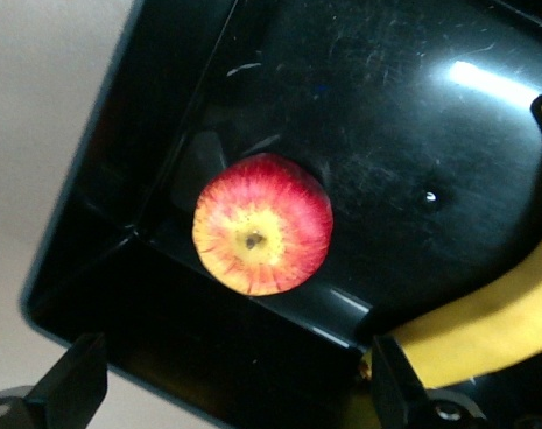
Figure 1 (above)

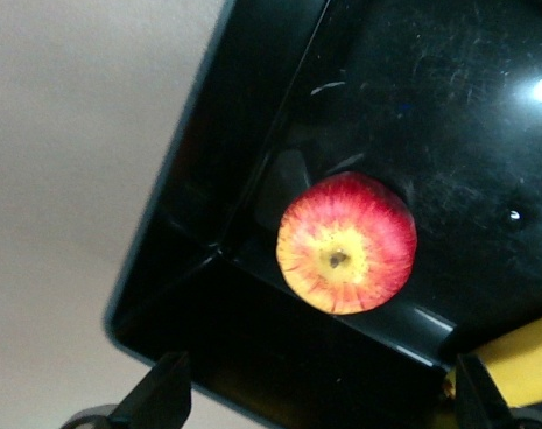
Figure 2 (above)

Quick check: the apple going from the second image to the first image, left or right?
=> left
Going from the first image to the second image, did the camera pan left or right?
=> left
